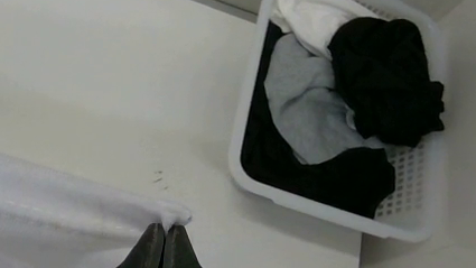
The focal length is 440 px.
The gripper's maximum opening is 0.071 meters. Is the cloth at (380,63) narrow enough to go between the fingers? no
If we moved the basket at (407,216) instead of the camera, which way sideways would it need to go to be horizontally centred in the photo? left
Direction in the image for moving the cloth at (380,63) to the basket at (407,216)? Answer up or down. down
